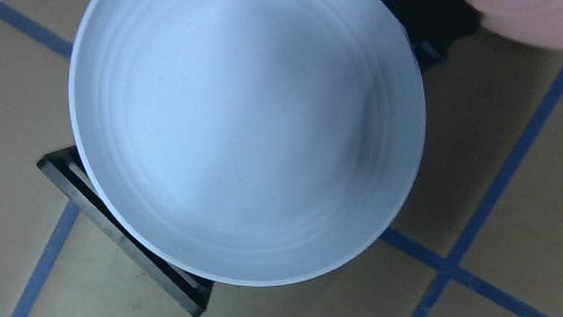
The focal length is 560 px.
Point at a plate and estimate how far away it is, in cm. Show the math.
Pixel: (246, 94)
Edges: (71, 112), (423, 112)
Size in the image = 423 − 71 = 352 px
Real size ≈ 19.1 cm
Depth = focal length × real size ÷ size in the image = 560 × 19.1 ÷ 352 = 30.4 cm
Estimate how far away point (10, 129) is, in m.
0.337
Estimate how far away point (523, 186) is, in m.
0.343
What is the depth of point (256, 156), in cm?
33.8
